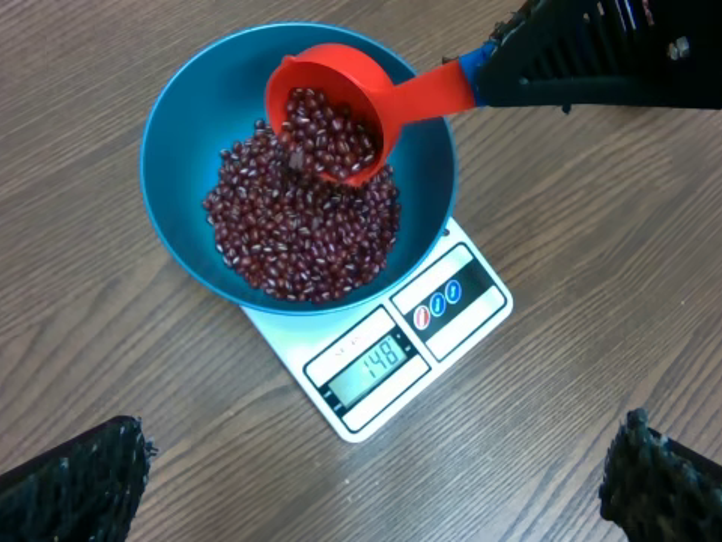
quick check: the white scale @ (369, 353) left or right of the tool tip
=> left
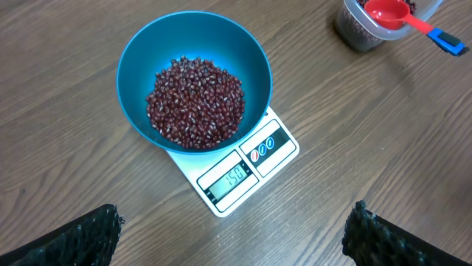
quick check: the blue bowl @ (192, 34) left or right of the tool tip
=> left
